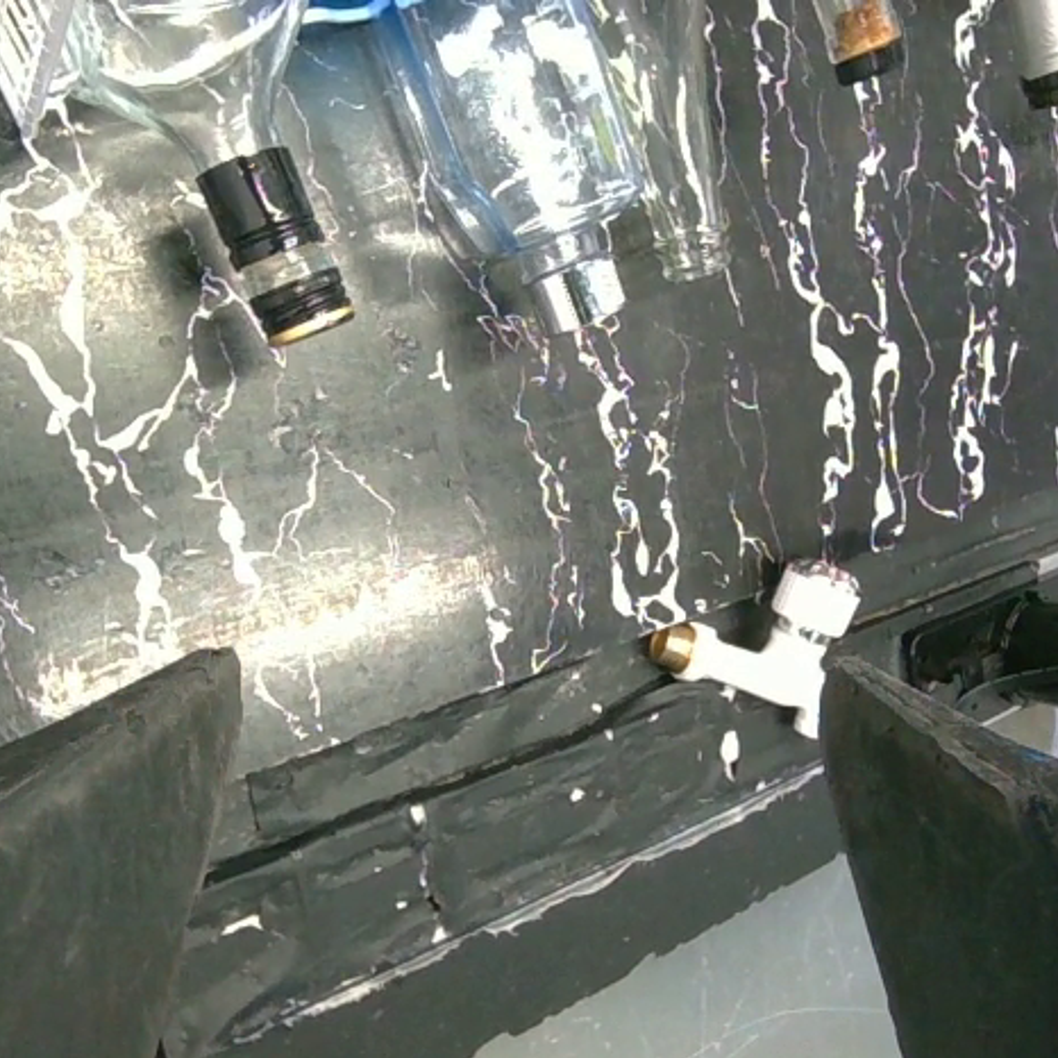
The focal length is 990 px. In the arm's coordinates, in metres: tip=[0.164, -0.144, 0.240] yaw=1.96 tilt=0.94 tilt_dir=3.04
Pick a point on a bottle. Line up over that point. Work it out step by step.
Bottle: pixel (496, 66)
Where the gripper would land: (181, 561)
Gap right in the picture ≈ 0.084 m
Gap up in the picture ≈ 0.159 m
Picture right, in the arm's axes = (cos(yaw), sin(yaw)) = (cos(1.96), sin(1.96)) = (-0.379, 0.925)
Picture up, in the arm's axes = (-sin(yaw), cos(yaw)) = (-0.925, -0.379)
Move = gap right × picture right + gap up × picture up = 0.084 × (-0.379, 0.925) + 0.159 × (-0.925, -0.379) = (-0.179, 0.017) m
Target = tip + move = (0.164, -0.144) + (-0.179, 0.017) = (-0.015, -0.127) m
Distance to move = √((-0.179)² + 0.017²) = 0.180 m
Lined up before moving (within 0.02 m)? 0.180 ≥ 0.02, so no
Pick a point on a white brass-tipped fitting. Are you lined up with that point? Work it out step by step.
White brass-tipped fitting: pixel (775, 670)
Where the gripper would land: (181, 561)
Gap right in the picture ≈ 0.275 m
Gap up in the picture ≈ -0.066 m
Picture right, in the arm's axes = (cos(yaw), sin(yaw)) = (cos(1.96), sin(1.96)) = (-0.379, 0.925)
Picture up, in the arm's axes = (-sin(yaw), cos(yaw)) = (-0.925, -0.379)
Move = gap right × picture right + gap up × picture up = 0.275 × (-0.379, 0.925) + (-0.066) × (-0.925, -0.379) = (-0.043, 0.279) m
Target = tip + move = (0.164, -0.144) + (-0.043, 0.279) = (0.121, 0.135) m
Distance to move = √((-0.043)² + 0.279²) = 0.282 m
Lined up (within 0.02 m)? 0.282 ≥ 0.02, so no
